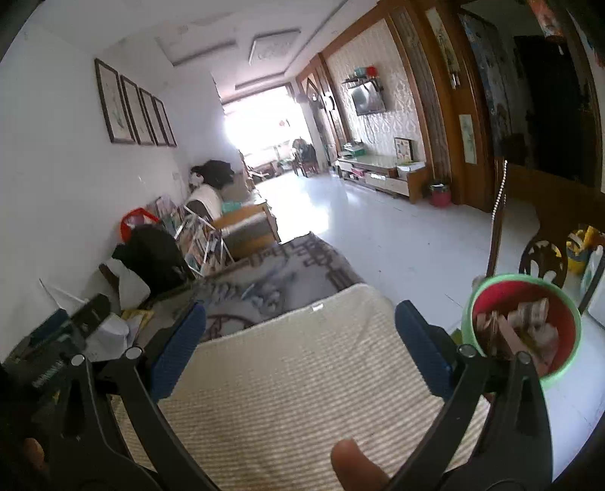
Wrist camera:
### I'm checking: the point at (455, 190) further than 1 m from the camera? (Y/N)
Y

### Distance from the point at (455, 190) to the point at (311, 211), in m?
1.85

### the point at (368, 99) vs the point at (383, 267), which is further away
point at (368, 99)

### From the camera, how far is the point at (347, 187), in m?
3.57

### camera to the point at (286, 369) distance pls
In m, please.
0.37

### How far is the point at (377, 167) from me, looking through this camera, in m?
2.79

